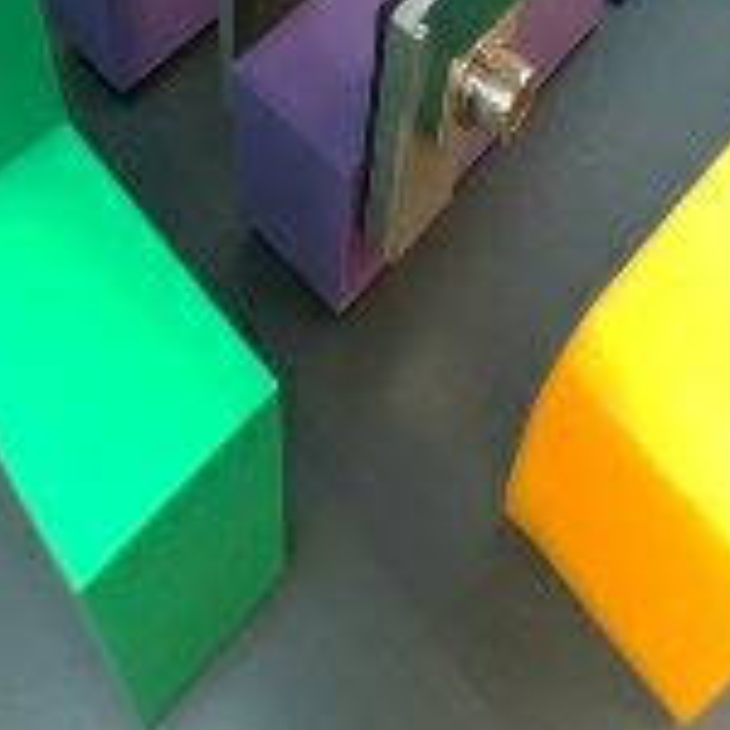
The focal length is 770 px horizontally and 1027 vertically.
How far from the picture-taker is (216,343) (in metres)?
0.097

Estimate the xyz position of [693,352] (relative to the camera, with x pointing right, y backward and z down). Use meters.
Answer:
(0.045, -0.111, -0.001)

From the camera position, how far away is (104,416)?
0.091m

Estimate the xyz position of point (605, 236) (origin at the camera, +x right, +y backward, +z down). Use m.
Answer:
(0.052, -0.170, -0.021)

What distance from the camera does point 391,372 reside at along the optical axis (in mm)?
151

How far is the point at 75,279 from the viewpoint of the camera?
0.327 feet

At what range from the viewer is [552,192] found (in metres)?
0.175

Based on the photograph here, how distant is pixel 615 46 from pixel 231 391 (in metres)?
0.146

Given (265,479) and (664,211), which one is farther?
(664,211)

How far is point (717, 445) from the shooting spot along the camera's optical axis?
10.5cm

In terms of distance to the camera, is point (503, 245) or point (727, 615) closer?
point (727, 615)

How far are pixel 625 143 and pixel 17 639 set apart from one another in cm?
15.1

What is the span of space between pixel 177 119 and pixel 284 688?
0.340ft

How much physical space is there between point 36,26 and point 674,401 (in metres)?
0.096

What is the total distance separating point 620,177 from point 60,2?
143 mm

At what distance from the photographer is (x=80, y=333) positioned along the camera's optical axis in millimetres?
96

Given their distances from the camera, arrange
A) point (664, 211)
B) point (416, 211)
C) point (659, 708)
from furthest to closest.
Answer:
point (664, 211), point (416, 211), point (659, 708)

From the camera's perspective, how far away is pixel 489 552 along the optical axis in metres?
0.137

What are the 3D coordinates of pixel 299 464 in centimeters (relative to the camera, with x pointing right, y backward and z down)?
(-1.2, -14.1, 1.4)

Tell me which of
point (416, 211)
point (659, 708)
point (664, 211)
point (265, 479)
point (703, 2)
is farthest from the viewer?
point (703, 2)

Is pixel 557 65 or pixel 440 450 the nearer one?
pixel 440 450

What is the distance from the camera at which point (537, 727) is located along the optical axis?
0.125m

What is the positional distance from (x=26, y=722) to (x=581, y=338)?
9.6 cm
